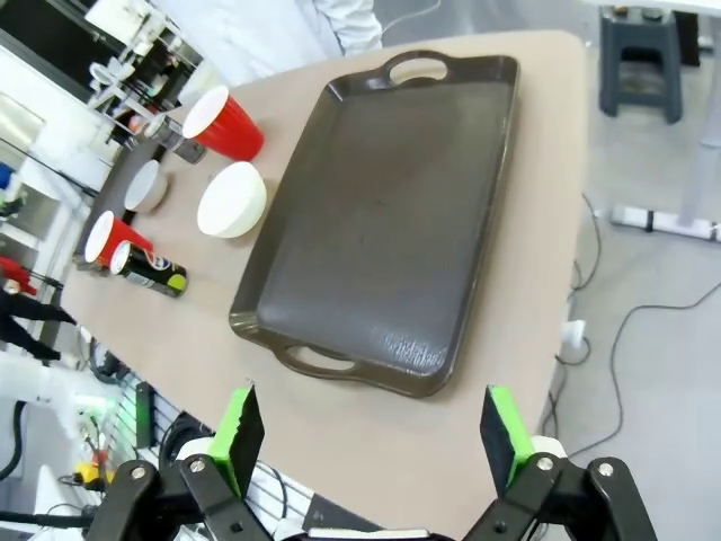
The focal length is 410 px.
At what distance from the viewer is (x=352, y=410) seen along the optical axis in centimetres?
38.0

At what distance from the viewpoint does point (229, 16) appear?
26.84 inches

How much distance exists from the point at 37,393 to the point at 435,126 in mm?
978

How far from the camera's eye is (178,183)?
73.9cm

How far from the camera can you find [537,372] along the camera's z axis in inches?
12.06

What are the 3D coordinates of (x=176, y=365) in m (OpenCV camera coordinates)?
(-0.268, 0.126, 0.543)

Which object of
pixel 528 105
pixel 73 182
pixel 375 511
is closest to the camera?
pixel 375 511

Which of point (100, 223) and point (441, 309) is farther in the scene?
point (100, 223)

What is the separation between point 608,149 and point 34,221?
479.6 centimetres

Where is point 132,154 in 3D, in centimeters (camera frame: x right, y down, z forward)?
(-62.8, -34.0, 96.5)

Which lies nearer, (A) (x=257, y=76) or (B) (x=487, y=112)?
(B) (x=487, y=112)

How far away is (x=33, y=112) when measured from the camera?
2852mm

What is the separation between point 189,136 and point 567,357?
1.119 m

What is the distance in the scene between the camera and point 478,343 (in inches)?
13.45

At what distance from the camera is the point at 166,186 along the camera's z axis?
741mm

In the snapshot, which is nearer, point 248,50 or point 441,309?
point 441,309

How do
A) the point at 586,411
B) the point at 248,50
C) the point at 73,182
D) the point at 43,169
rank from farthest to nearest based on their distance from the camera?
the point at 73,182 > the point at 43,169 > the point at 586,411 > the point at 248,50

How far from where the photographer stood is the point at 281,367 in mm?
442

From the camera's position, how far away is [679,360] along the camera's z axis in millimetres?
903

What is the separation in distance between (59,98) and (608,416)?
4.850 meters

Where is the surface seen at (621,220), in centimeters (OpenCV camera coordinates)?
(81.6, -18.4, 109.5)

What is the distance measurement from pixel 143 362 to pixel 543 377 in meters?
0.583

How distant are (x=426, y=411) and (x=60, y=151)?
4.490 metres
